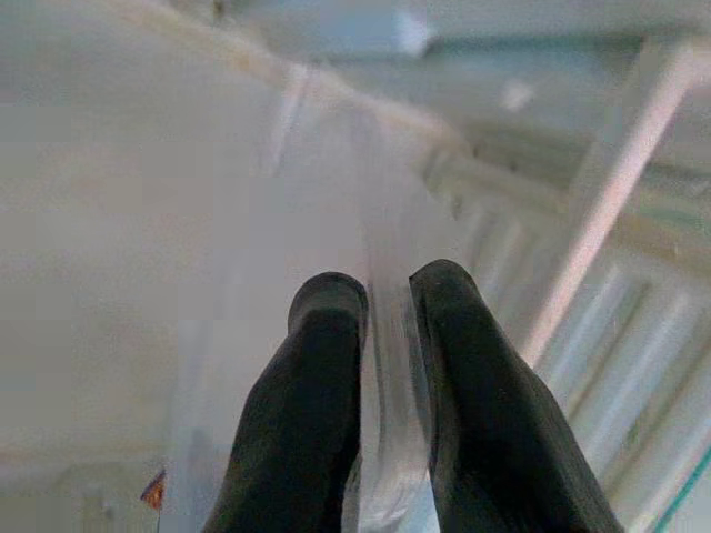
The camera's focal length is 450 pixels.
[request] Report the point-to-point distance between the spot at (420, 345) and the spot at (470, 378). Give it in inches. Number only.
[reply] 0.7
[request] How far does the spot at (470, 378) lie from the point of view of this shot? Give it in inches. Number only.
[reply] 2.6
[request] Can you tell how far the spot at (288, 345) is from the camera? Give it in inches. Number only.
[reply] 2.9
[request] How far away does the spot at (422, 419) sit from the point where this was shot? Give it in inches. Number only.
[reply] 2.9
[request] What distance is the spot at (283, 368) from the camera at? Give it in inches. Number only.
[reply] 2.6
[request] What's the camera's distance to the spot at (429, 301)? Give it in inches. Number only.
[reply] 3.4
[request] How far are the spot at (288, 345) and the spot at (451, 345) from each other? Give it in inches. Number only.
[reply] 1.0
